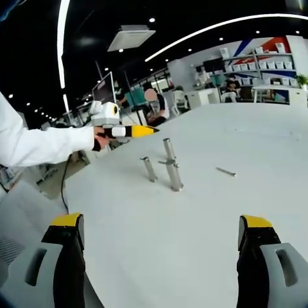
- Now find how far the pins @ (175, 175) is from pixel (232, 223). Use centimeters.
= 13.7
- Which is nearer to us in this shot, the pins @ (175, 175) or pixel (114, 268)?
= pixel (114, 268)
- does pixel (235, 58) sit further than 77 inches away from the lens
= yes
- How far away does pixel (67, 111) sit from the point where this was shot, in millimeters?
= 4043
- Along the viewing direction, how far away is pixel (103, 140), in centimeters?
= 36.2
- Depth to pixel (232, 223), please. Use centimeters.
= 15.6
